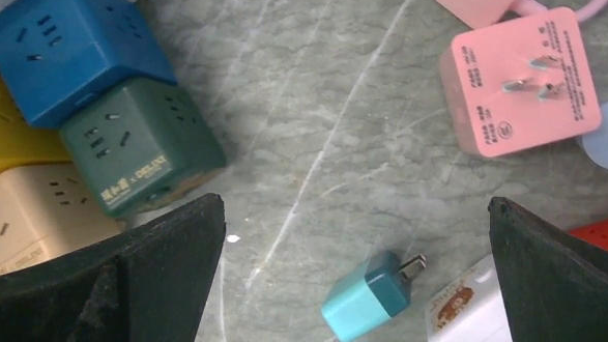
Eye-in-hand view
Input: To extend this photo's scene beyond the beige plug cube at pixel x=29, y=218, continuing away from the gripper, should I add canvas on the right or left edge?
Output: left
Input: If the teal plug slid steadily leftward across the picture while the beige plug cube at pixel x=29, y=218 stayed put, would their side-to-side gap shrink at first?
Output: yes
